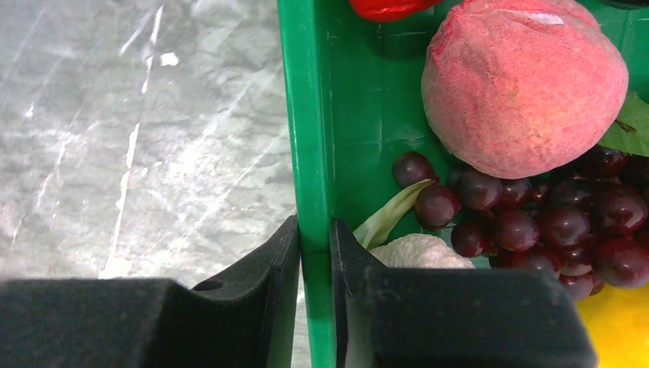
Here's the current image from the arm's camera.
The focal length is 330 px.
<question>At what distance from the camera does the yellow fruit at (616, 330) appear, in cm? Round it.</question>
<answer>17 centimeters</answer>
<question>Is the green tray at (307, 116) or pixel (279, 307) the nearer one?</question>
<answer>pixel (279, 307)</answer>
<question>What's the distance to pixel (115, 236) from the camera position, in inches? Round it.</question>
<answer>7 inches</answer>
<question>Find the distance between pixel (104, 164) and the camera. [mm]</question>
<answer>175 millimeters</answer>
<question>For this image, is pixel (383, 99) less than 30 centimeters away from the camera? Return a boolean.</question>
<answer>true</answer>
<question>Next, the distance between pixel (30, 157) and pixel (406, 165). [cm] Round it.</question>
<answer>19 centimeters</answer>
